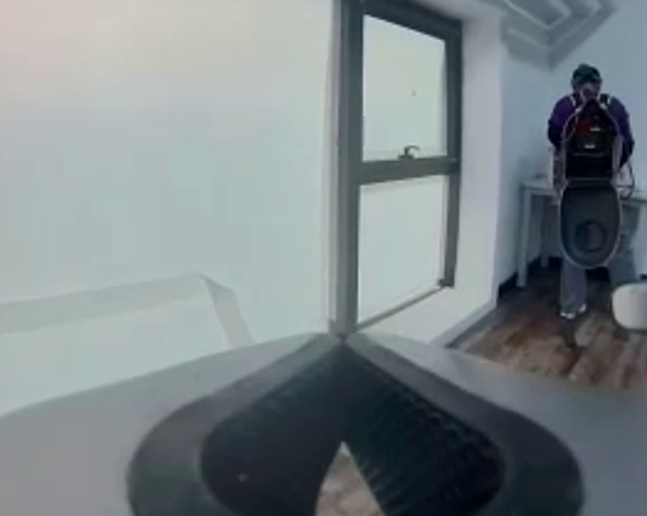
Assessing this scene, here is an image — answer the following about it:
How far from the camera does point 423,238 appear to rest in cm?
222.6

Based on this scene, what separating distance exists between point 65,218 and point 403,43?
1718 mm

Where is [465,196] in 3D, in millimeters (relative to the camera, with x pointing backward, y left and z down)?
(-2207, -883, -356)

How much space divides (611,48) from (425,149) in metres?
1.758

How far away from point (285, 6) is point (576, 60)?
238.8 cm

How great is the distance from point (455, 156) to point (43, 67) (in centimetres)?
211.2

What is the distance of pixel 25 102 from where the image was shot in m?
0.861

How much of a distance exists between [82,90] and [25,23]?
0.268 m

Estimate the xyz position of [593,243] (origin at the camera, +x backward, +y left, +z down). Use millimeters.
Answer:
(-1783, -1458, -5)

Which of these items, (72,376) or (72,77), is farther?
(72,376)

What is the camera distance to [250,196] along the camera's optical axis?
4.701ft

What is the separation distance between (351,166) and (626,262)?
1.763 meters

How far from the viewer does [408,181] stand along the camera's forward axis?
78.73 inches

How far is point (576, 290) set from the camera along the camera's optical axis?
210.3cm

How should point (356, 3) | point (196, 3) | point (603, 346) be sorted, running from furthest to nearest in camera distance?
point (603, 346) > point (356, 3) > point (196, 3)

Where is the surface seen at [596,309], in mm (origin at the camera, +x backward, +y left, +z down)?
(-2163, -1745, 429)

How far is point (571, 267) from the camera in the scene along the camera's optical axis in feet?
6.833

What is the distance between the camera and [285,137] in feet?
4.776

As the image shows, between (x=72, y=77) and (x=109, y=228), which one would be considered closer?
(x=72, y=77)

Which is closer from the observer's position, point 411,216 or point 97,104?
point 97,104

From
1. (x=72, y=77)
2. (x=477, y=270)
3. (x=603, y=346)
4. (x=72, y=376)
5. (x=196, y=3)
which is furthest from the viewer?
(x=477, y=270)

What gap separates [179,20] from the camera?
1.047m

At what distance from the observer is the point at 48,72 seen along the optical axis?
868mm
